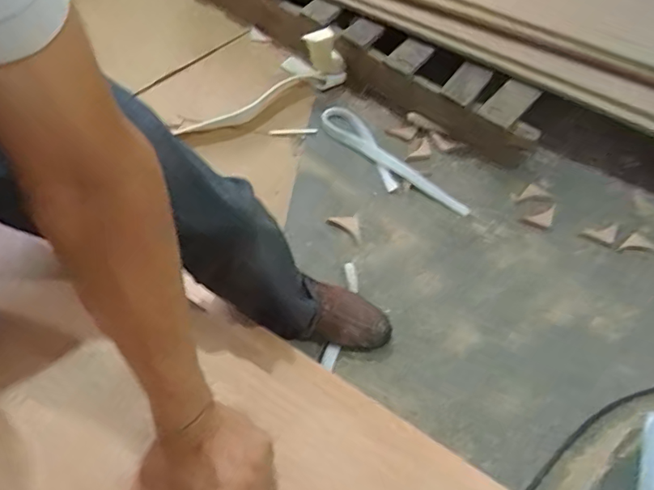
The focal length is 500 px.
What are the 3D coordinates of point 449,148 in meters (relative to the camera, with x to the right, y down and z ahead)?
(0.286, -0.227, 1.195)

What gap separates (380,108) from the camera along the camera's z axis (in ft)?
4.07

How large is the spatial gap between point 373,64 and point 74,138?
1083mm

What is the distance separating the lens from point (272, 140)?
114.3cm

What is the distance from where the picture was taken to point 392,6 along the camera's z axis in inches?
47.18

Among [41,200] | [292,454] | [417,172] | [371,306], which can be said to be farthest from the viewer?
[417,172]

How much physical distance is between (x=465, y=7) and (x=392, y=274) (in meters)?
0.65

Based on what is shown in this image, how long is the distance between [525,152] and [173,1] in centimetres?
111.1

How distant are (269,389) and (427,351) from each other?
51.2 centimetres

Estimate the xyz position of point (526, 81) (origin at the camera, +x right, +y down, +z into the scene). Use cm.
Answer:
(44.7, -36.9, 115.9)

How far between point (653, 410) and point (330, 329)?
0.59 meters

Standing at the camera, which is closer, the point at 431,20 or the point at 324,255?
the point at 324,255

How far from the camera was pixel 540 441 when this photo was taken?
2.877ft

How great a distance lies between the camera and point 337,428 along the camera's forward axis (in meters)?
0.48

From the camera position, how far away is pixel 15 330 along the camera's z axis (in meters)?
0.48

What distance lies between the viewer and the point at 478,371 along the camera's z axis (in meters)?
0.92

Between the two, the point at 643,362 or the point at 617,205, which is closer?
the point at 643,362

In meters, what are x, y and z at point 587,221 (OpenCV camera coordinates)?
(0.553, -0.049, 1.109)

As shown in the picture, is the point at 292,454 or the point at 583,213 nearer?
the point at 292,454

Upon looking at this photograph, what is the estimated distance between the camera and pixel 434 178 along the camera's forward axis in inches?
45.81

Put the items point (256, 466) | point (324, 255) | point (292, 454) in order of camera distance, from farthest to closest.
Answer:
point (324, 255) → point (292, 454) → point (256, 466)

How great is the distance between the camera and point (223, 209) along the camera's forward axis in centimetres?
47.7

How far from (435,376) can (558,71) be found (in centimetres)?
71.2
